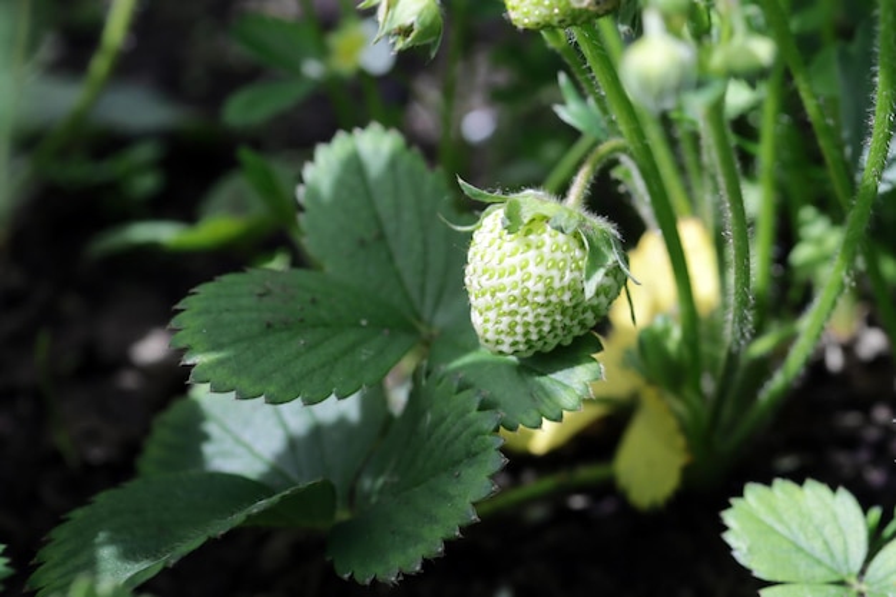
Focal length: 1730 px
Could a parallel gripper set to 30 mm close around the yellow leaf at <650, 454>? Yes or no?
Yes.

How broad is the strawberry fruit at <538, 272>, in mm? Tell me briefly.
roughly 28 mm

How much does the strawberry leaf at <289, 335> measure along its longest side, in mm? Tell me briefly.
Estimated 47 mm.

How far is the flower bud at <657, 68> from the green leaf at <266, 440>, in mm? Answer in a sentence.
I'd say 138 mm.

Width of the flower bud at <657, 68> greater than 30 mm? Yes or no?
No.

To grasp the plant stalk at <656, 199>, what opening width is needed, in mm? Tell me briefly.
Around 3 mm, I'd say.

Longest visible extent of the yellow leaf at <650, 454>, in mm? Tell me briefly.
Around 26 mm long.

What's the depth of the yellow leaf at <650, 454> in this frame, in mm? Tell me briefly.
376 mm from the camera.

